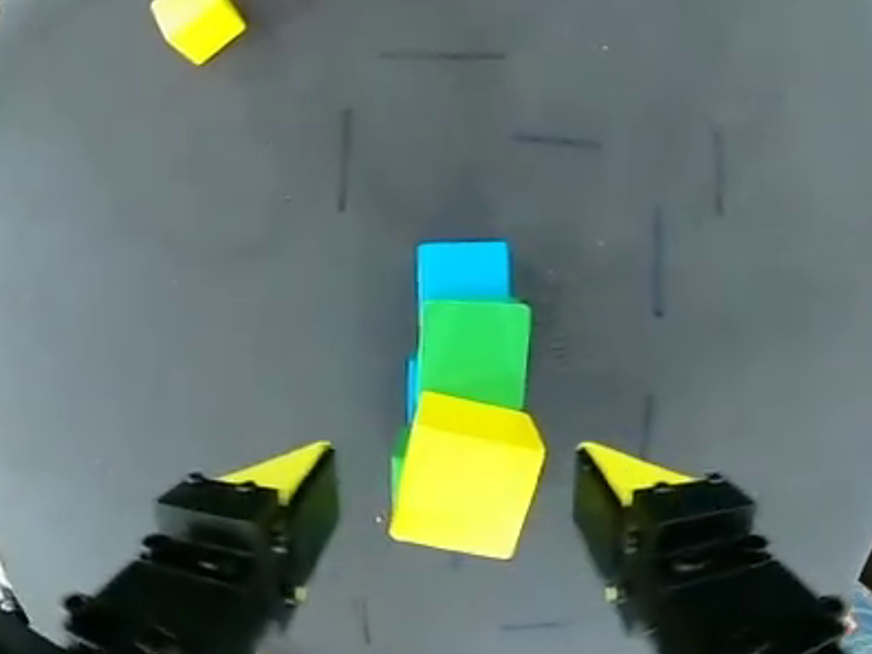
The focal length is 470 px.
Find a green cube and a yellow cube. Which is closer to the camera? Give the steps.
Green cube: at (474, 342), depth ≈ 12.5 cm
Yellow cube: at (197, 14), depth ≈ 14.7 cm
Comparison: 12.5 < 14.7
Answer: green cube
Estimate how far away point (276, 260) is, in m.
0.18
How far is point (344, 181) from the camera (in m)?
0.18
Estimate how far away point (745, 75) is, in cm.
18.3
